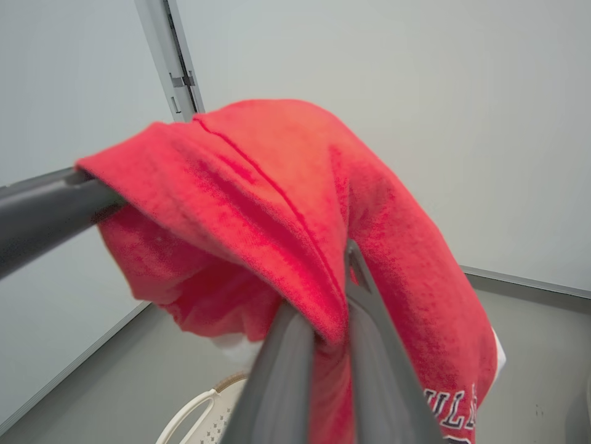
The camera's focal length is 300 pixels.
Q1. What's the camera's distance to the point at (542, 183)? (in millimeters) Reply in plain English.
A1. The camera is separated from the point at (542, 183) by 502 mm.

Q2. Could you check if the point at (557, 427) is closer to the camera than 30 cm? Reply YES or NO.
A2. NO

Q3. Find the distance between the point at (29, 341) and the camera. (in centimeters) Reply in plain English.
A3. The point at (29, 341) sits 53.6 cm from the camera.

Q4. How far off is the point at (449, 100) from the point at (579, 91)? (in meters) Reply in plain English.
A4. The direct distance between the point at (579, 91) and the point at (449, 100) works out to 0.190 m.

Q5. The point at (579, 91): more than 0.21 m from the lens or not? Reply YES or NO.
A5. YES

